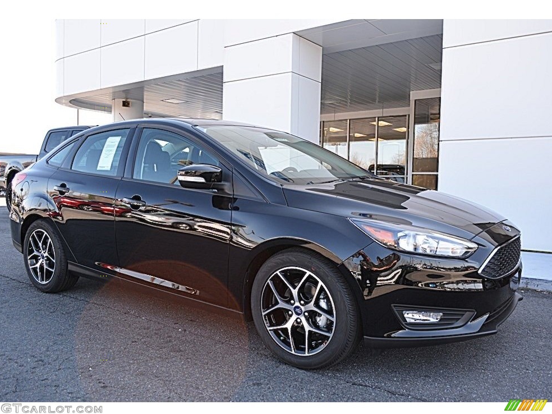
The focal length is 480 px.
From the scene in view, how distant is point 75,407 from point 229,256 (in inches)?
48.2

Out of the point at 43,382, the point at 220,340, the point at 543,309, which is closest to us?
the point at 43,382

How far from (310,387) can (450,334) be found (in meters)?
0.84

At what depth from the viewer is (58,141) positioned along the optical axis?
1061cm

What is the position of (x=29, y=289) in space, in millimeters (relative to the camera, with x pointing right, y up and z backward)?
(-2441, -814, -4742)

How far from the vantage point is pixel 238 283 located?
3145 mm

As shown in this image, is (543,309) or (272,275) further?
(543,309)

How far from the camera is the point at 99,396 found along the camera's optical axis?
2.57 metres

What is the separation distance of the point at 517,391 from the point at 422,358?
602 mm

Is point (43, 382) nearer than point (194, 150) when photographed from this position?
Yes

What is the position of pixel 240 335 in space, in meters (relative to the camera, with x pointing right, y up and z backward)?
(-0.26, -0.95, -3.55)

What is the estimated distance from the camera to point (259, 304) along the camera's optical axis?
3.07 metres

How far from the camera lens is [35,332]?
354cm

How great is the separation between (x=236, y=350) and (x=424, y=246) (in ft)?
4.78

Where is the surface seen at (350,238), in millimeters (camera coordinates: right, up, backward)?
(426, -178, -2745)

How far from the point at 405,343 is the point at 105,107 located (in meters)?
17.1

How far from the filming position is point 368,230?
2.74 metres

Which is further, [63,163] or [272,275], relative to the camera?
[63,163]

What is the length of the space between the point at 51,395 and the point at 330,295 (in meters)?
1.62

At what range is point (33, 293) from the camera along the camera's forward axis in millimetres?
4578

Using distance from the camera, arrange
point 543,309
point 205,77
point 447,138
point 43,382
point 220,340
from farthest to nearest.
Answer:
point 205,77
point 447,138
point 543,309
point 220,340
point 43,382

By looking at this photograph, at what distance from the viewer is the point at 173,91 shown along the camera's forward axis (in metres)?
13.7

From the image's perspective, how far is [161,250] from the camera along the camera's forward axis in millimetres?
3499
